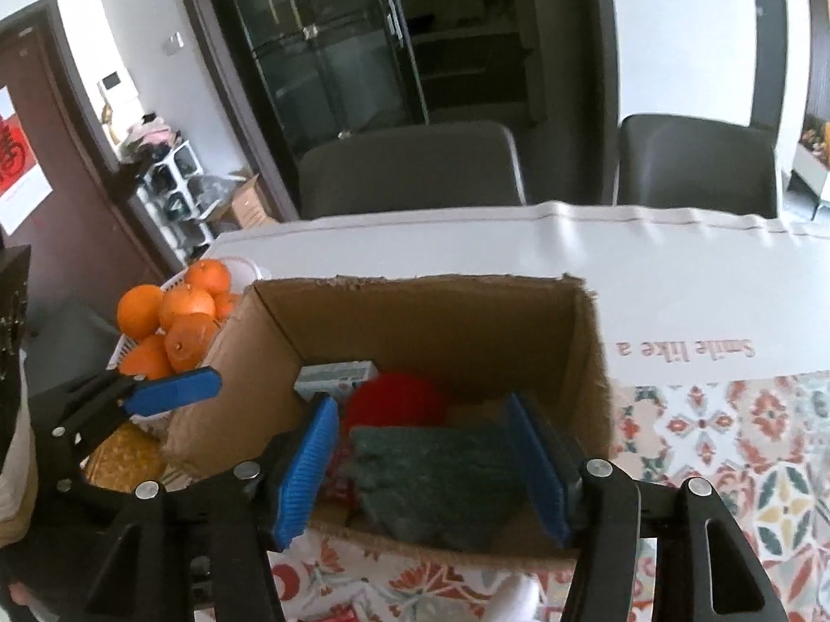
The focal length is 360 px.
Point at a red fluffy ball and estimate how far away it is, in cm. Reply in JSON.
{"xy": [395, 402], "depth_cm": 24.4}
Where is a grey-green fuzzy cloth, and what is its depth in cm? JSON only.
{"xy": [439, 482], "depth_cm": 20.8}
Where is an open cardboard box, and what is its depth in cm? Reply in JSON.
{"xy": [416, 305], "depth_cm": 22.6}
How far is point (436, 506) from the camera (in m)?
0.20
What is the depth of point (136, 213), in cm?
138.0
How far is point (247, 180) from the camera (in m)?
1.50
